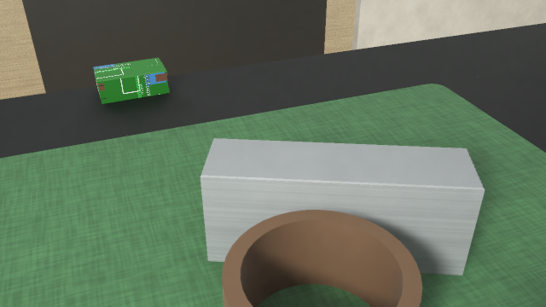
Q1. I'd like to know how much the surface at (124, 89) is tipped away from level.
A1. 90 deg.

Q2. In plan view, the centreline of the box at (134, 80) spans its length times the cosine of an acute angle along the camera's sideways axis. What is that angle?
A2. 22 deg.

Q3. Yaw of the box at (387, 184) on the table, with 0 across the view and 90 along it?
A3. 5 deg.

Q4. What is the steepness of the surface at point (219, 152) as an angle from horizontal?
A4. 0 deg.

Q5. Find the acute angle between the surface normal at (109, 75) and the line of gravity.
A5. 2 deg.

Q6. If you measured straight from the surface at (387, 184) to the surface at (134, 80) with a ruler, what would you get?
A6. 310 mm.

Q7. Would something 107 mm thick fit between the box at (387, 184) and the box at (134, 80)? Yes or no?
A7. Yes.

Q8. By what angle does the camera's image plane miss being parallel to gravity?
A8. 32 deg.

